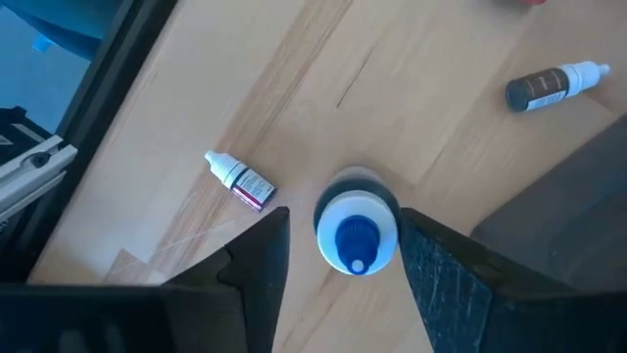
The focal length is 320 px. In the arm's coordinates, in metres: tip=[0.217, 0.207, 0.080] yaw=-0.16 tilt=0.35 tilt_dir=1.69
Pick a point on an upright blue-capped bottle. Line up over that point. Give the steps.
Upright blue-capped bottle: pixel (356, 232)
Going straight down, the gripper lands at: (343, 230)
Offset right in the picture ≈ 0.004 m
Offset up in the picture ≈ 0.003 m
Picture right, in the arm's axes = (cos(yaw), sin(yaw)) = (cos(-0.16), sin(-0.16)) = (0.987, -0.159)
Picture up, in the arm's axes = (-sin(yaw), cos(yaw)) = (0.159, 0.987)
Move = offset right × picture right + offset up × picture up = 0.004 × (0.987, -0.159) + 0.003 × (0.159, 0.987) = (0.004, 0.002) m
Target = tip + move = (0.217, 0.207) + (0.004, 0.002) = (0.221, 0.209) m
Length of the move = √(0.004² + 0.002²) = 0.004 m
Already lined up (within 0.02 m)? 0.004 < 0.02, so yes
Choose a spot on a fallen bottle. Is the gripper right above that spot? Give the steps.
Fallen bottle: pixel (239, 181)
Going straight down, the gripper lands at: (343, 230)
Offset right in the picture ≈ -0.061 m
Offset up in the picture ≈ 0.012 m
Picture right, in the arm's axes = (cos(yaw), sin(yaw)) = (cos(-0.16), sin(-0.16)) = (0.987, -0.159)
Picture up, in the arm's axes = (-sin(yaw), cos(yaw)) = (0.159, 0.987)
Move = offset right × picture right + offset up × picture up = -0.061 × (0.987, -0.159) + 0.012 × (0.159, 0.987) = (-0.058, 0.022) m
Target = tip + move = (0.217, 0.207) + (-0.058, 0.022) = (0.159, 0.229) m
Length of the move = √((-0.058)² + 0.022²) = 0.062 m
Lined up (within 0.02 m)? 0.062 ≥ 0.02, so no
